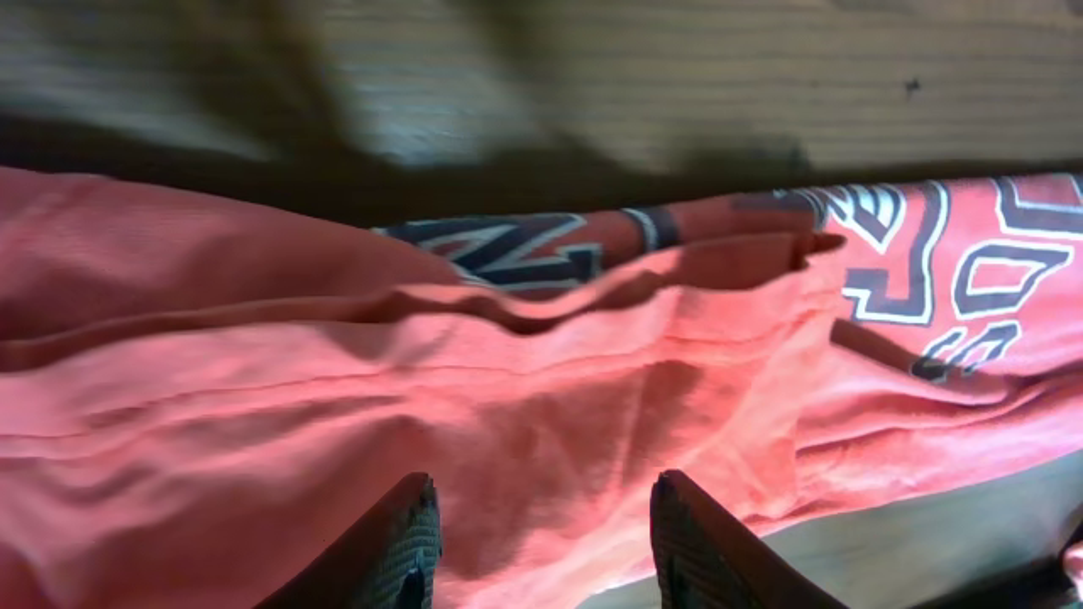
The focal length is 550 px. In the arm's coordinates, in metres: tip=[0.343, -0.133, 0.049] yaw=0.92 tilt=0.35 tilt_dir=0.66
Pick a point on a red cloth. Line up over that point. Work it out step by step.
Red cloth: pixel (510, 389)
Where the gripper would land: (489, 372)
Gap right in the picture ≈ 0.005 m
Gap up in the picture ≈ -0.007 m
Picture right, in the arm's axes = (cos(yaw), sin(yaw)) = (cos(0.92), sin(0.92)) = (0.606, 0.796)
Picture up, in the arm's axes = (-sin(yaw), cos(yaw)) = (-0.796, 0.606)
Move = gap right × picture right + gap up × picture up = 0.005 × (0.606, 0.796) + (-0.007) × (-0.796, 0.606) = (0.009, 0.000) m
Target = tip + move = (0.343, -0.133) + (0.009, 0.000) = (0.352, -0.133) m
Distance to move = √(0.009² + 0.000²) = 0.009 m
Lined up before the move (within 0.02 m)? 0.009 < 0.02, so yes
